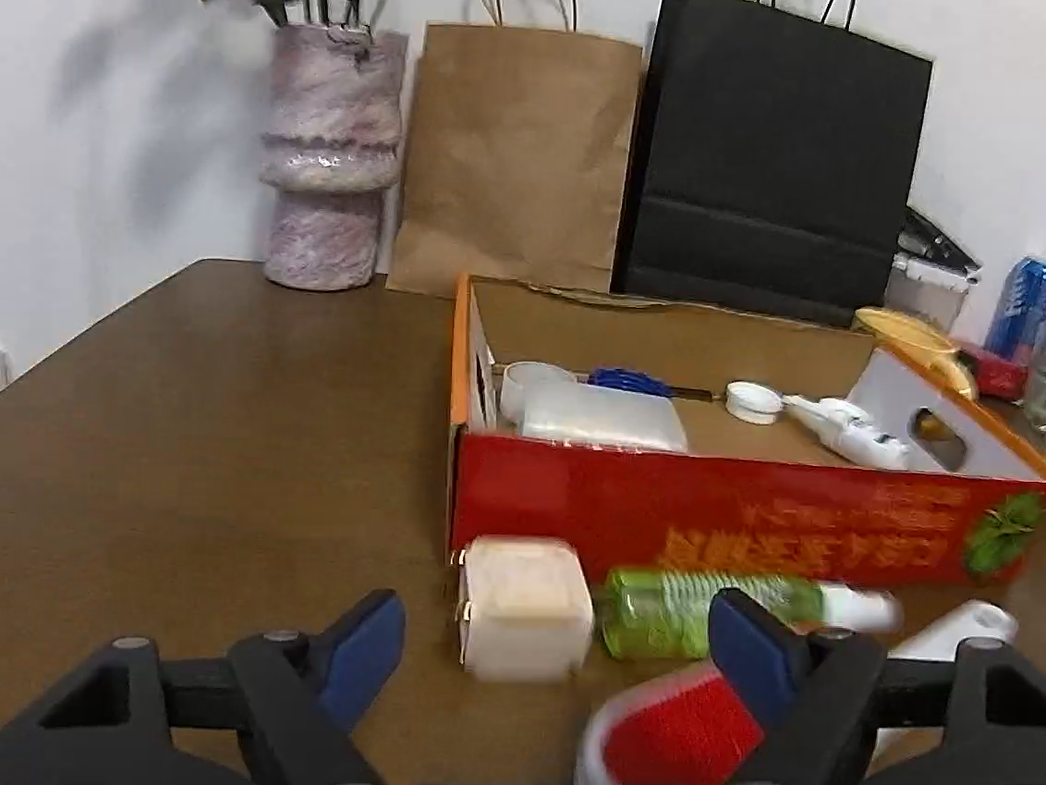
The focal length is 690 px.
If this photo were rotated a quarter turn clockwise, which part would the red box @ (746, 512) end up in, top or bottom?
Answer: Bottom
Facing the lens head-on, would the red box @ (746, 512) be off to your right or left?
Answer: Left
